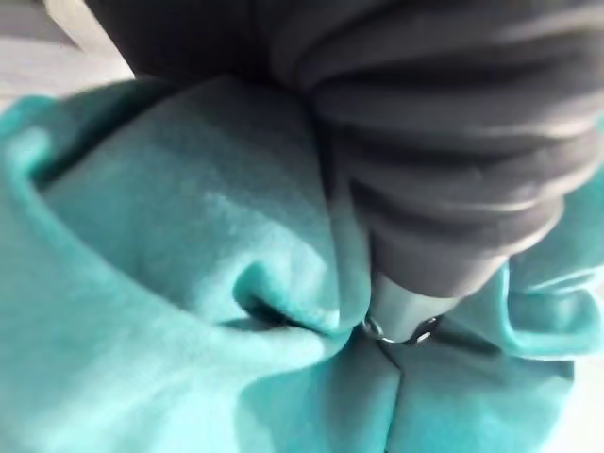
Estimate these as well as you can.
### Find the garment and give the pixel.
190,284

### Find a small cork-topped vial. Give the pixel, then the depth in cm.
not in the image

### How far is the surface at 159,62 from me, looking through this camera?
7.0cm

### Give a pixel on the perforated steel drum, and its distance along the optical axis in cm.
no perforated steel drum visible

